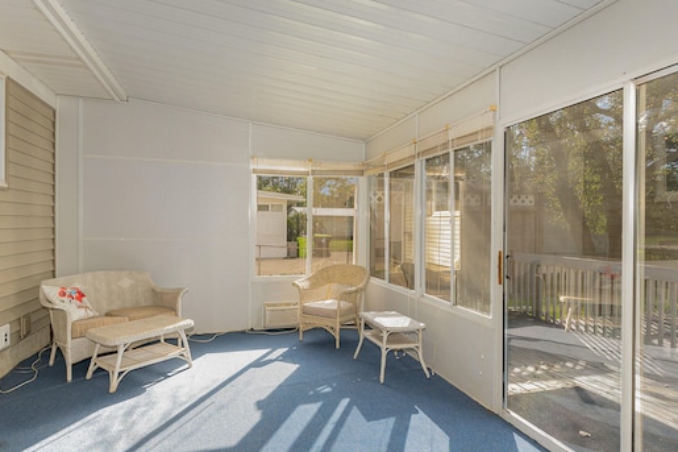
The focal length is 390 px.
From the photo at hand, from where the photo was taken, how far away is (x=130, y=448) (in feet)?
7.79

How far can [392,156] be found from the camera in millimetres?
4492

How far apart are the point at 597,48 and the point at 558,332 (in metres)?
1.74

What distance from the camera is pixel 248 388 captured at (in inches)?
128

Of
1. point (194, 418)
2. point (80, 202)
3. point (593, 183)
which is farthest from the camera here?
point (80, 202)

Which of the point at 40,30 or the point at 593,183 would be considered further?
the point at 40,30

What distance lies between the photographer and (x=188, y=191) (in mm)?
4832

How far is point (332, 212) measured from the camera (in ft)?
17.7

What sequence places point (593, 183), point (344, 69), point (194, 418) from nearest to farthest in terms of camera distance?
point (593, 183) → point (194, 418) → point (344, 69)

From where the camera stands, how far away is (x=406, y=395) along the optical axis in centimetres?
316

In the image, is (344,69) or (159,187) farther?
(159,187)

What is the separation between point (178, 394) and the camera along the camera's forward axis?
3132mm

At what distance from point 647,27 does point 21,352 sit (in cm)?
526

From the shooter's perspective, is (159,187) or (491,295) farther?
(159,187)

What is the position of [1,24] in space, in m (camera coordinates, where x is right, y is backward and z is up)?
(-2.43, -2.81, 1.45)

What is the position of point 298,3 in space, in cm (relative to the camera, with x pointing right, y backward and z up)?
(-24, -235, 133)

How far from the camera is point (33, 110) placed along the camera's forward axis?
3.90 meters

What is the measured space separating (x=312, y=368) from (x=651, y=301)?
8.87 ft

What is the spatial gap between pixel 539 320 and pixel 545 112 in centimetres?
140

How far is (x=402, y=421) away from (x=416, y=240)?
1.86m

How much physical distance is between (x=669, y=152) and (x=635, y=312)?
809 mm

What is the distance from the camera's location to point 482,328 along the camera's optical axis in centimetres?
307

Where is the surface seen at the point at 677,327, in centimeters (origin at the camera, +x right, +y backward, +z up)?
(163, -191, -49)
